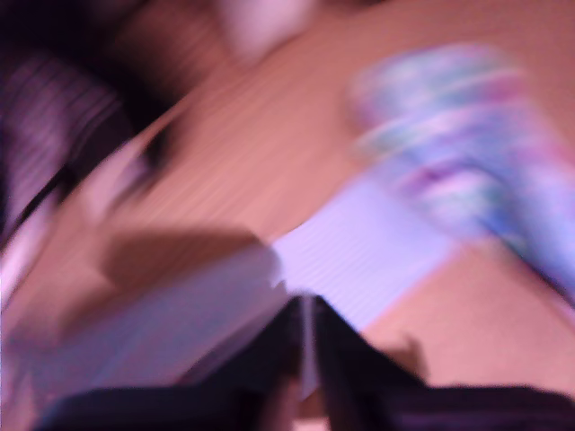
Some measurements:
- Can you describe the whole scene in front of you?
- The view is very blurry, with a brownish surface crossed diagonally by a pale, whitish strip. A multicoloured item in blue, pink and green lies toward the upper right, and there are dark shapes at the left. My dark gripper shows at the bottom edge.
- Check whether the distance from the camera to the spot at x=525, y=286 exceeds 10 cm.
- yes
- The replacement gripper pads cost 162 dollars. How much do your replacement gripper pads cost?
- 162 dollars
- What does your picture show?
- It shows a blurred view of a tan surface with a pale strip and a colourful patterned item on it, seen above a dark gripper.
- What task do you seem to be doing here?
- The blur makes it unclear, but my gripper is over a pale strip, perhaps to handle it.
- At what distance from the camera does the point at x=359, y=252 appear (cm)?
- about 22.9 cm
